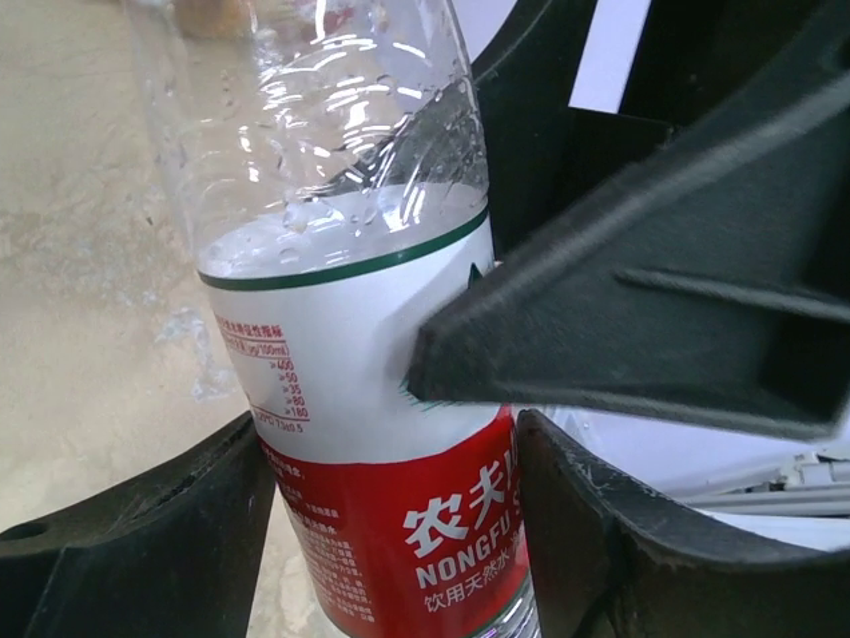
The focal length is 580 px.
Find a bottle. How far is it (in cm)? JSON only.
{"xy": [310, 100], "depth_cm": 9.0}
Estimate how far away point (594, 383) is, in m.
0.096
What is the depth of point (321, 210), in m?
0.091
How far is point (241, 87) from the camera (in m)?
0.089
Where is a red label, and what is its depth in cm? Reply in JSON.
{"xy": [408, 524], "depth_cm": 11.2}
